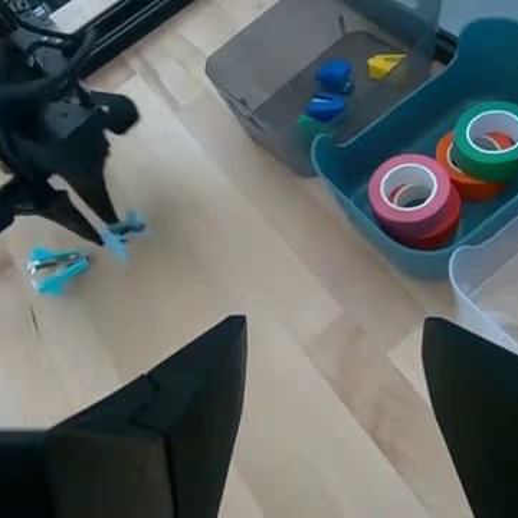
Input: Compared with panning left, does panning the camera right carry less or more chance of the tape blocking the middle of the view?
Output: more
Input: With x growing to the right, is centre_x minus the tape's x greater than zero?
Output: no
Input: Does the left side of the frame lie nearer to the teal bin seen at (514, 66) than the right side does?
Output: no
